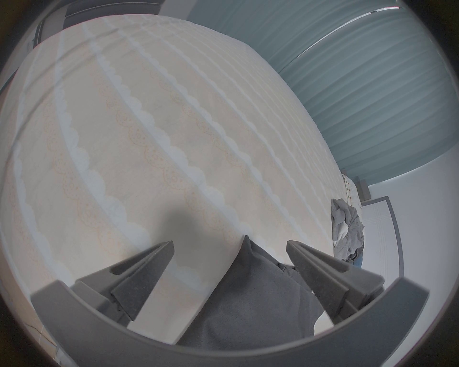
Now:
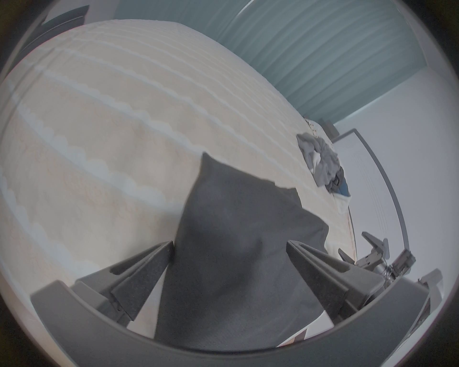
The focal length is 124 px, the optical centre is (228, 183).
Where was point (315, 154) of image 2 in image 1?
[344, 226]
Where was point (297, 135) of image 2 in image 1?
[333, 200]
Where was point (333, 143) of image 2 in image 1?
[362, 206]
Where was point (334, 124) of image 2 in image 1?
[369, 186]
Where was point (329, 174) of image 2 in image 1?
[349, 250]
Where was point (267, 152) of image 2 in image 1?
[302, 227]
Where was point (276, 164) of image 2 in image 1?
[305, 241]
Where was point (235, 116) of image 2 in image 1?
[285, 182]
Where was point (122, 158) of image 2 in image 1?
[167, 231]
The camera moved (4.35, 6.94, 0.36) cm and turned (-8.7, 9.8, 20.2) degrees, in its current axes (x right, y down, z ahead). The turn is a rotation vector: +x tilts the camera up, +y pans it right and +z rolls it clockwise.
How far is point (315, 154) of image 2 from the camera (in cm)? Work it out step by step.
Match in image 1: (344, 226)
Lens distortion: too large to triangulate
Depth ~ 41.3 cm
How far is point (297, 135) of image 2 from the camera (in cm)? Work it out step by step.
Match in image 1: (333, 200)
Lens distortion: too large to triangulate
Depth ~ 46.5 cm
